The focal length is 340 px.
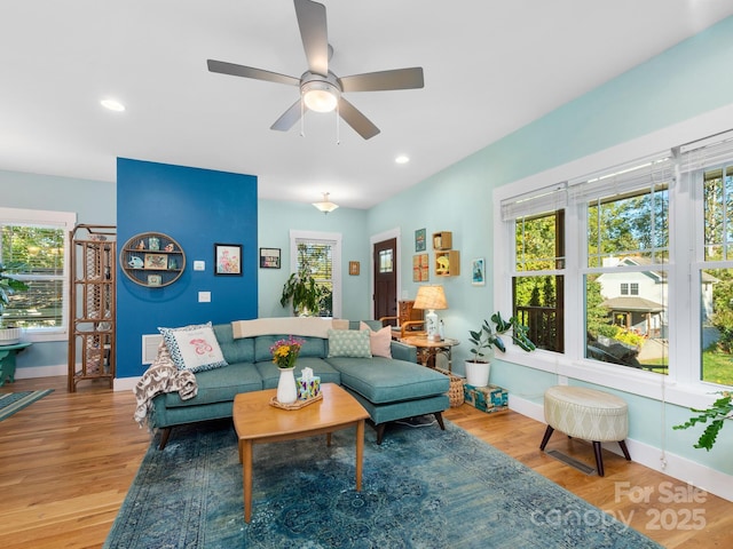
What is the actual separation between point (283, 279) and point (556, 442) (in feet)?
14.9

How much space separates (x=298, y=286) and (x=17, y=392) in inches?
141

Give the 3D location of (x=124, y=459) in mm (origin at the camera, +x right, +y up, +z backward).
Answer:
(-1738, -1327, -2424)

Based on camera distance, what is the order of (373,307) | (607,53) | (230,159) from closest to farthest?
(607,53) → (230,159) → (373,307)

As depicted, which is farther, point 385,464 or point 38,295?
point 38,295

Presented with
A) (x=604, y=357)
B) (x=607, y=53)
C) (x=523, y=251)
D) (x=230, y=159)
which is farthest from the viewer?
(x=230, y=159)

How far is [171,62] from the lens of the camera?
2.30 meters

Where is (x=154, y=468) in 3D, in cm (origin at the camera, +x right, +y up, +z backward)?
(-144, -132, -229)

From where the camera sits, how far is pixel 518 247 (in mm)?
3479

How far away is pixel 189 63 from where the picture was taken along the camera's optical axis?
231 cm

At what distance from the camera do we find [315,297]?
5.66 metres

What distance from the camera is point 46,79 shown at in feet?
8.12

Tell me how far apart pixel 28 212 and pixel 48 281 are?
3.20 feet

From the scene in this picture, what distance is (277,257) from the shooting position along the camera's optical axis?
19.2ft

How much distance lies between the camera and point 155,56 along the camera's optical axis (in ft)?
7.34

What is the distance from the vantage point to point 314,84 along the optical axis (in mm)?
1998

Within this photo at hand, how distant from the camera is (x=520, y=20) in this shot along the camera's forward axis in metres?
1.93

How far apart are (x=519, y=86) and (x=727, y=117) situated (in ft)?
4.03

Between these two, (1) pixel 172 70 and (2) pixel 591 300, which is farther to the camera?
(2) pixel 591 300

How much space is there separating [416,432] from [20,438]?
3.23m

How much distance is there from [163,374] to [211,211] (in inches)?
97.2

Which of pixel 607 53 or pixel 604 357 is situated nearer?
pixel 607 53

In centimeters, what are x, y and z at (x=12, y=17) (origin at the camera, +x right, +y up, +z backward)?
(-201, 146, -192)
